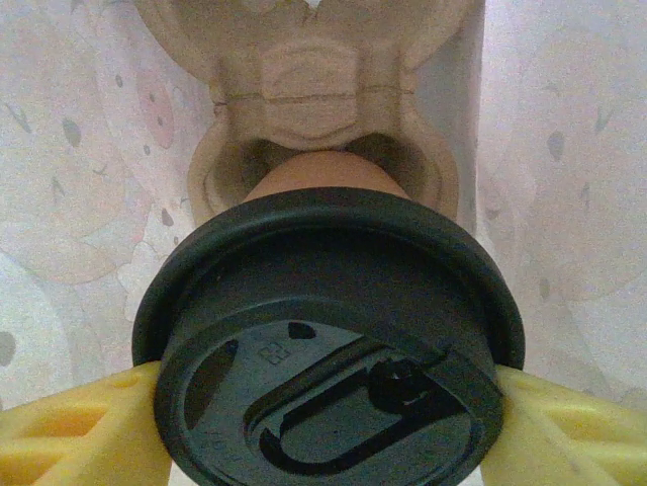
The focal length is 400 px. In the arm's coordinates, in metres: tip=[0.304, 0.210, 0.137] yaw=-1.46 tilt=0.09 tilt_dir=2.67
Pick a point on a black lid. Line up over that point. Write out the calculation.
Black lid: at (304, 263)
Spot straight below the gripper: (327, 385)
Error right in the picture ≈ -0.005 m
Error up in the picture ≈ 0.038 m
Picture right, in the arm's axes = (cos(yaw), sin(yaw)) = (cos(-1.46), sin(-1.46)) = (0.111, -0.994)
Picture up, in the arm's axes = (-sin(yaw), cos(yaw)) = (0.994, 0.111)
Move = error right * picture right + error up * picture up = -0.005 * (0.111, -0.994) + 0.038 * (0.994, 0.111) = (0.037, 0.009) m
Target = tip + move = (0.304, 0.210) + (0.037, 0.009) = (0.341, 0.219) m
Length of the move = sqrt(0.037^2 + 0.009^2) = 0.038 m
Already lined up (within 0.02 m)? 0.038 >= 0.02, so no
